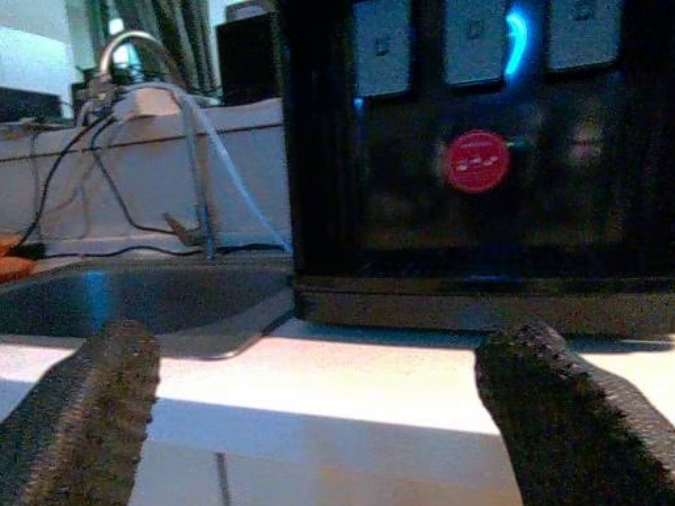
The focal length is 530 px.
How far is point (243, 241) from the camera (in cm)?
88.2
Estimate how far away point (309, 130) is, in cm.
42.0
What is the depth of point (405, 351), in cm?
38.8
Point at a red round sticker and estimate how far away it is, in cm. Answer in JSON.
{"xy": [479, 159], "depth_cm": 40.6}
